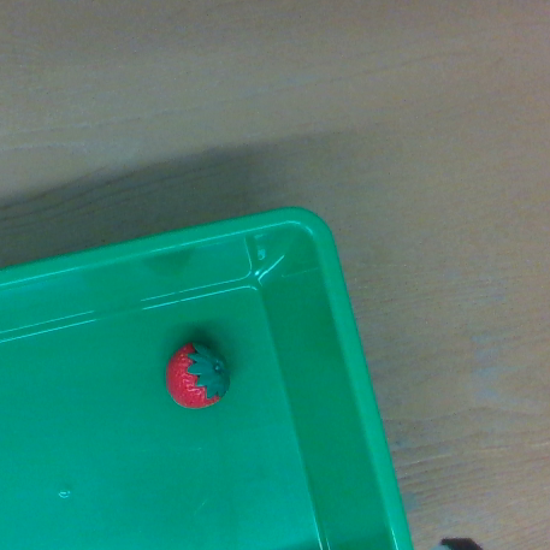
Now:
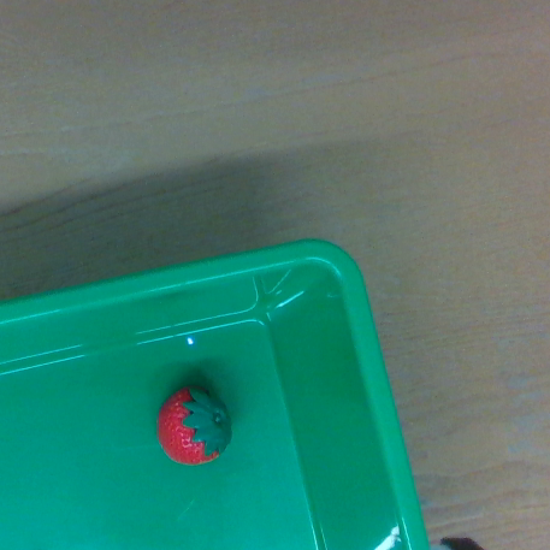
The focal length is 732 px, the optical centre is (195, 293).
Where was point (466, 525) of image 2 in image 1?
[437, 462]
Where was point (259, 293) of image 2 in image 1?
[252, 262]
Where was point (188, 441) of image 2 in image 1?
[192, 386]
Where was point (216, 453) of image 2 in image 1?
[216, 397]
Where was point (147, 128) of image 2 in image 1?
[154, 122]
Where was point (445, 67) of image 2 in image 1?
[413, 66]
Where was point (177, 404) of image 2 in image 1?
[182, 356]
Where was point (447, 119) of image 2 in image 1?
[415, 111]
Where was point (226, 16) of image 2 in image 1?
[222, 25]
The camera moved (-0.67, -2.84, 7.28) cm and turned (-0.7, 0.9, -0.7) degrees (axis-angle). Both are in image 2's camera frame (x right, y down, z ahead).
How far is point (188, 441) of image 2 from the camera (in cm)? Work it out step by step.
Match in image 1: (192, 386)
Lens distortion: small
Corrected for the turn = (192, 386) rotated by (0.7, -0.9, 0.7) degrees = (179, 377)
Parallax in y = 377 - 441 = -64 px
Pixels from centre = 377 - 293 = 84 px
Depth = (focal length × move down - pixels from centre × move ahead) / parallax = (732 × (-2.84) - 84 × 7.28) / (-64) = (-2078.88 - 611.52) / (-64) = -2690.4 / (-64) = 42.0 cm
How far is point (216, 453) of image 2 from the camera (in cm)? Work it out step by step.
Match in image 1: (216, 397)
Lens distortion: small
Corrected for the turn = (216, 397) rotated by (0.7, -0.9, 0.7) degrees = (203, 388)
Parallax in y = 388 - 453 = -65 px
Pixels from centre = 388 - 293 = 95 px
Depth = (focal length × move down - pixels from centre × move ahead) / parallax = (732 × (-2.84) - 95 × 7.28) / (-65) = (-2078.88 - 691.6) / (-65) = -2770.48 / (-65) = 42.6 cm
